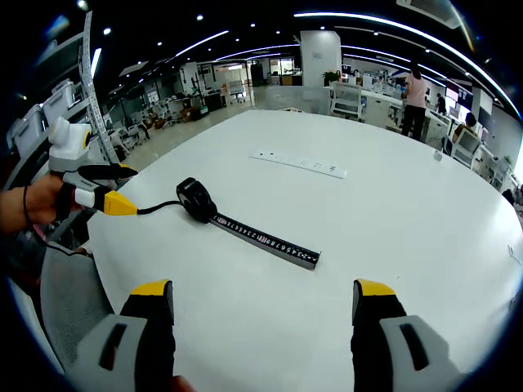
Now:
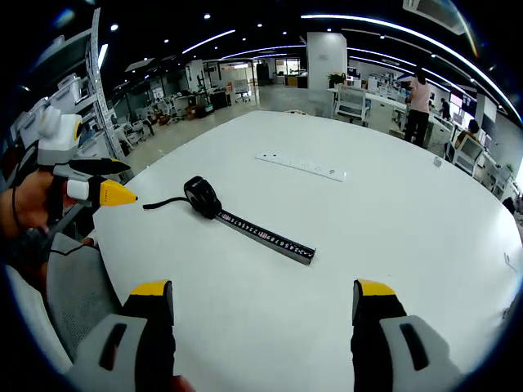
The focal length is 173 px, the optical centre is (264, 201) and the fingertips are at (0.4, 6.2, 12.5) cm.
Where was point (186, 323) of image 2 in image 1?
[184, 325]
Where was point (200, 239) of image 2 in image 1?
[196, 244]
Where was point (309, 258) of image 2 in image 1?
[314, 263]
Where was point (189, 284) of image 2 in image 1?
[187, 288]
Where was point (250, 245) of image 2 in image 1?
[248, 249]
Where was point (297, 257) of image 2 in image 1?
[300, 262]
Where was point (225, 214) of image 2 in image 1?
[221, 217]
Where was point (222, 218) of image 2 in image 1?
[218, 222]
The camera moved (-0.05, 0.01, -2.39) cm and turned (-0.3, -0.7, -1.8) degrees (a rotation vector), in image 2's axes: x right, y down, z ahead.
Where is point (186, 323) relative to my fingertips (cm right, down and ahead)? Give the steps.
In image 1: (184, 325)
Lens distortion: too large to triangulate
Estimated depth ≈ 21.2 cm
Right of the camera ≈ -12.9 cm
Down from the camera ≈ 20.2 cm
From the fingertips = (right, down, depth) - fingertips = (-12.9, 20.2, 21.2) - (0.4, 6.2, 12.5) = (-13.3, 14.0, 8.7) cm
Between the fingers? no
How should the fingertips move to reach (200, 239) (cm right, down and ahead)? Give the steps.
In image 1: (196, 244)
Lens distortion: small
Corrected for the turn = (196, 244) rotated by (0.3, 0.7, 1.8) degrees = (197, 241)
Shift in x = 197 - 200 = -3 px, too small to triangulate
Estimated depth ≈ 34.3 cm
Right of the camera ≈ -13.6 cm
Down from the camera ≈ 8.0 cm
From the fingertips = (right, down, depth) - fingertips = (-13.6, 8.0, 34.3) - (0.4, 6.2, 12.5) = (-14.0, 1.8, 21.8) cm
Between the fingers? no
